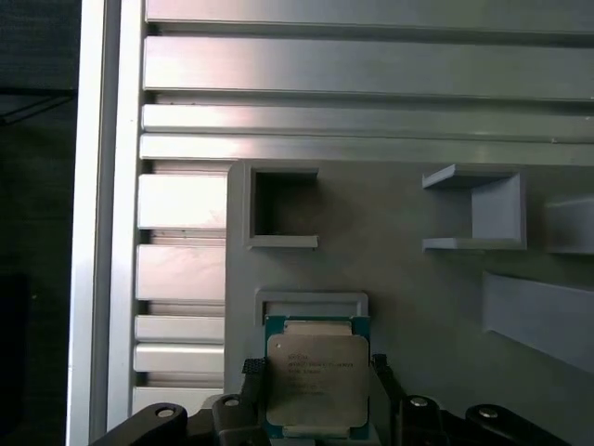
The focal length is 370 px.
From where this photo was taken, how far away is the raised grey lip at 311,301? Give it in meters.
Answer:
0.189
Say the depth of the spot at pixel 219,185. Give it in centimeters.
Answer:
20.9
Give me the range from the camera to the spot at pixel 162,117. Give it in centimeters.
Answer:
21.1
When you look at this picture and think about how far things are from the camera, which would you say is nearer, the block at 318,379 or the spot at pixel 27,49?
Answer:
block at 318,379
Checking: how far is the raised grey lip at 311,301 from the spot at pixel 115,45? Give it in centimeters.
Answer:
18.5
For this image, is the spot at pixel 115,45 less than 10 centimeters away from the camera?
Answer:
No
